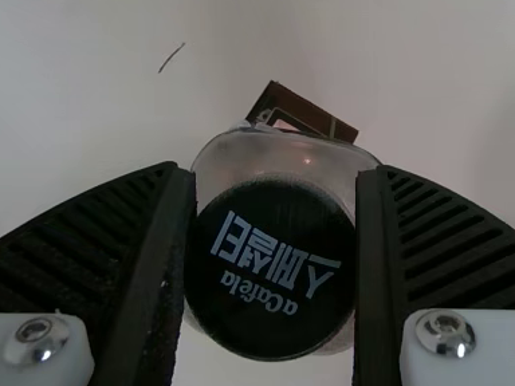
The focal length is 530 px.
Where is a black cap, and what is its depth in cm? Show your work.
Pixel: (268, 262)
Edge pixels: (270, 178), (270, 359)
Span in pixels = 359 - 178 = 181 px
True span: about 3.9 cm
Distance from the camera = focal length * true span / span in pixels = 530 * 3.9 / 181 = 11.4 cm
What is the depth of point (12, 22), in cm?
30.1
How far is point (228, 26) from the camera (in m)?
0.304
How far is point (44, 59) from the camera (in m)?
0.299
